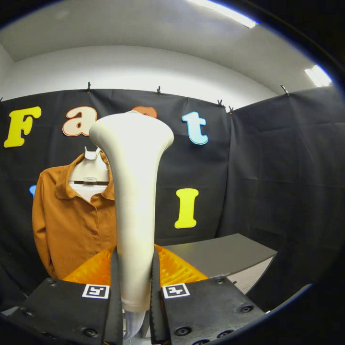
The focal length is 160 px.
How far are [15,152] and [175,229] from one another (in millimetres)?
1205

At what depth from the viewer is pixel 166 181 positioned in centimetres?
96.8

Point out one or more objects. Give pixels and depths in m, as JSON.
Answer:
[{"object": "shirt", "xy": [71, 226], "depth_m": 0.398}]

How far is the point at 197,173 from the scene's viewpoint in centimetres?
105.4

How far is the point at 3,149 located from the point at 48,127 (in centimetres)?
38.2

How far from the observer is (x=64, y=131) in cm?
74.2

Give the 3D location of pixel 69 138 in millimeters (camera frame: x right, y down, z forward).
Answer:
(-586, -239, 755)

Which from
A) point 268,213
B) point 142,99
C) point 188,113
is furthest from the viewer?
point 188,113

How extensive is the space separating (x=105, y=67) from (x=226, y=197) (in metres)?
1.502

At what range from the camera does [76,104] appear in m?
0.782

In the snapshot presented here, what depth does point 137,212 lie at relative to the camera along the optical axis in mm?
111

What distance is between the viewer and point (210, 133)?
109.5 centimetres

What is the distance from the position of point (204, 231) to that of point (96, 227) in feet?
2.793

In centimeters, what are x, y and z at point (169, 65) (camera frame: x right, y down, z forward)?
(5.0, -113.9, 112.9)

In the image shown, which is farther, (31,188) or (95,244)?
(31,188)

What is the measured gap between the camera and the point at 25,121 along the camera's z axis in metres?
0.632

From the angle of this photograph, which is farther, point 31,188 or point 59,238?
point 31,188

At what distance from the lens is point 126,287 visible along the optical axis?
9.4 cm
